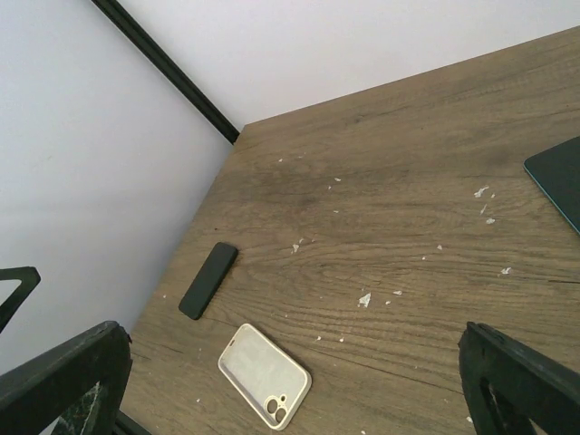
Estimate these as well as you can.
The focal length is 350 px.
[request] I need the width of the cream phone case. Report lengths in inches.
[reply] 3.1
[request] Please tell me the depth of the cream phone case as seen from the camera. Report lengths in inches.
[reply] 18.4
